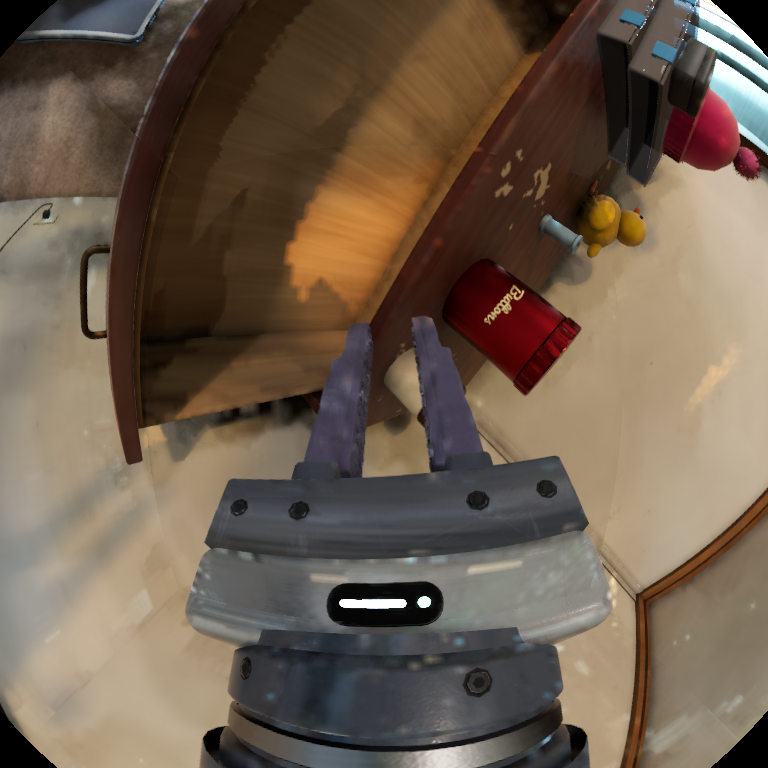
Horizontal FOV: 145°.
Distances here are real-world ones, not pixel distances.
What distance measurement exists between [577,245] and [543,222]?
0.059 meters

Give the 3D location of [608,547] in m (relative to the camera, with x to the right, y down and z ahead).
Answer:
(0.591, 0.430, 0.563)

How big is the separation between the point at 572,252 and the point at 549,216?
0.201 ft

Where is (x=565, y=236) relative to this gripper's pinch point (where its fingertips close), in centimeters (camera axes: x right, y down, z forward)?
(24.5, -17.5, 16.6)

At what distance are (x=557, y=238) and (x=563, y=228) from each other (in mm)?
18

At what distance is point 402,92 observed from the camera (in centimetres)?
25.7

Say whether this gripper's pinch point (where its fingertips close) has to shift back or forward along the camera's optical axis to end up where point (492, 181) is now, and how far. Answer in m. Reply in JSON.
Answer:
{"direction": "forward", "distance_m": 0.053}

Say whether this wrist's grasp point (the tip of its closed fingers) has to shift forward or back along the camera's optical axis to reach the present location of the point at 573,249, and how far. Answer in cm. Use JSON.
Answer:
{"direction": "forward", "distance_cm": 16.5}

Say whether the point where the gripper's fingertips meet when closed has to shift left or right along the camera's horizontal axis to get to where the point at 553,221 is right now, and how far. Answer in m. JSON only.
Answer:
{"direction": "right", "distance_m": 0.234}

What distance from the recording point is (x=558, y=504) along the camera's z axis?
0.166 feet

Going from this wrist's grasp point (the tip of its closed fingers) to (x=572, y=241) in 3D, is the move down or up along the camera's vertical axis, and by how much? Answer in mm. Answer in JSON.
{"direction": "up", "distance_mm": 166}

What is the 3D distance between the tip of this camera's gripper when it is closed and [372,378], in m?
0.184

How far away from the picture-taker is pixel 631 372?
515 mm

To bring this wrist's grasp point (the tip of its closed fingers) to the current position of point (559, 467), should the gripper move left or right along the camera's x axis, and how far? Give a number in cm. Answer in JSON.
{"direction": "right", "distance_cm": 3.4}

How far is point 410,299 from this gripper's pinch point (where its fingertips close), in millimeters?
127

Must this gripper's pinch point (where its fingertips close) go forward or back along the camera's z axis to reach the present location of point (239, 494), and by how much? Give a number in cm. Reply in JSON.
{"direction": "back", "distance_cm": 10.3}

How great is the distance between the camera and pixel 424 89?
266mm

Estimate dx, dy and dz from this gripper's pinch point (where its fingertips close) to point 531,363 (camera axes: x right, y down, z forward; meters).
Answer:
(0.142, 0.008, 0.112)

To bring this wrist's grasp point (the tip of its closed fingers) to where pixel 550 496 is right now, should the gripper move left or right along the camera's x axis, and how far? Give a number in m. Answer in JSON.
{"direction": "right", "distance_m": 0.029}

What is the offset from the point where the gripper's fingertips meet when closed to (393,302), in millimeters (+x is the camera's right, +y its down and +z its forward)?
(4, -49, 112)
